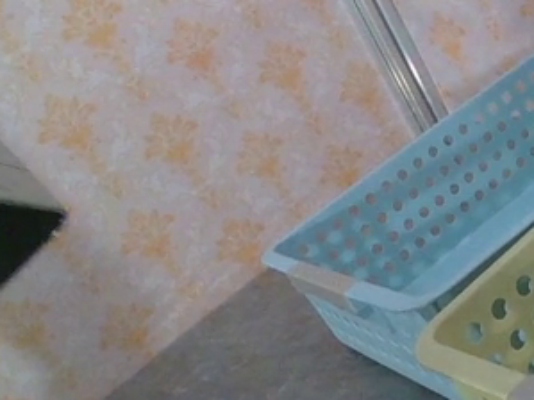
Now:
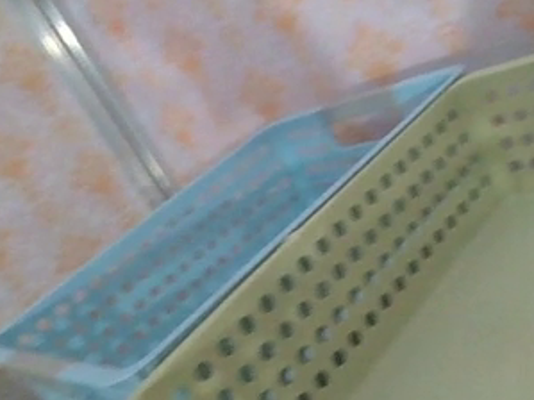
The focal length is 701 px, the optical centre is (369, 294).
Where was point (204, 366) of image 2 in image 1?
[500, 304]
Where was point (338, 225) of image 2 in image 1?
out of view
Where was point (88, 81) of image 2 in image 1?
out of view
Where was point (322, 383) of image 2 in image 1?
out of view
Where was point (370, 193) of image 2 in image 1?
out of view
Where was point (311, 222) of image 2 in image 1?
out of view
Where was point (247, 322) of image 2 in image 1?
out of view
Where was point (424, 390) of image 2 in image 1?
out of view
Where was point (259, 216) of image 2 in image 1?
out of view
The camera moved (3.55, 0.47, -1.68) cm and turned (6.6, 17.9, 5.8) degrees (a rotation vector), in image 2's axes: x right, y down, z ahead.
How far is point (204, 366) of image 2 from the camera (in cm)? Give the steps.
Same point in image 1: (500, 304)
Lens distortion: small
Without the rotation = (500, 304) rotated by (-6.6, -17.9, -5.8) degrees = (284, 383)
Shift in x = 284 - 204 = 80 px
Pixels from centre = 284 - 369 = -85 px
Depth = (focal length × move right - pixels from centre × move ahead) / shift = (701 × 3.55 - (-85) × (-1.68)) / 80 = (2488.55 - 142.8) / 80 = 2345.75 / 80 = 29.3 cm
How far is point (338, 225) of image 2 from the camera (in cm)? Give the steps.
Same point in image 1: out of view, so can't triangulate
Depth ≈ 35.1 cm
